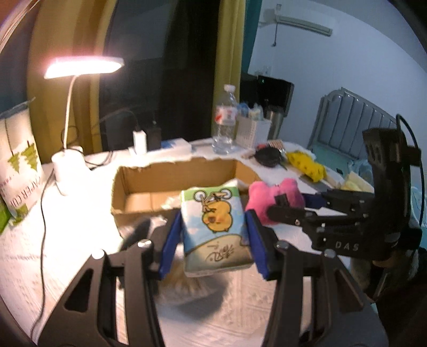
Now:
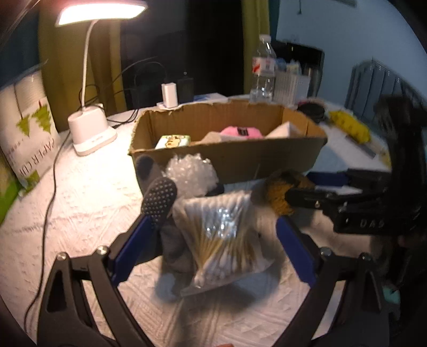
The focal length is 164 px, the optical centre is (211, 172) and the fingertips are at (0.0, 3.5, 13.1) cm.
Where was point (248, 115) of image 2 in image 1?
[204, 171]
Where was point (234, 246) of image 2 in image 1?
[184, 280]
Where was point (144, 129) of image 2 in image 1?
[120, 186]
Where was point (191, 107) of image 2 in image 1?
[157, 166]
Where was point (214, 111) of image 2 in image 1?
[176, 169]
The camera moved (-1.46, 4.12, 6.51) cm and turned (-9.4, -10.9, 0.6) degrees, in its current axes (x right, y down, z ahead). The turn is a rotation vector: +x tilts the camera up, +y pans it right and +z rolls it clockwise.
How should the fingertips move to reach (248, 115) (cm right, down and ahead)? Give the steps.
Same point in image 1: (204, 171)
Lens distortion: too large to triangulate
Depth by eye ≈ 27.9 cm
Right of the camera ≈ 6.7 cm
Down from the camera ≈ -10.4 cm
From the fingertips = (right, down, depth) − fingertips = (6.7, -10.4, 27.9) − (0.0, 3.5, 13.1) = (6.7, -13.9, 14.8) cm
Between the fingers? no
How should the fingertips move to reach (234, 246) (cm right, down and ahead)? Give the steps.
Same point in image 1: (184, 280)
Lens distortion: too large to triangulate
Depth by eye ≈ 11.2 cm
Right of the camera ≈ 1.7 cm
Down from the camera ≈ 5.5 cm
From the fingertips = (right, down, depth) − fingertips = (1.7, 5.5, 11.2) − (0.0, 3.5, 13.1) = (1.7, 2.0, -1.9) cm
Between the fingers? maybe
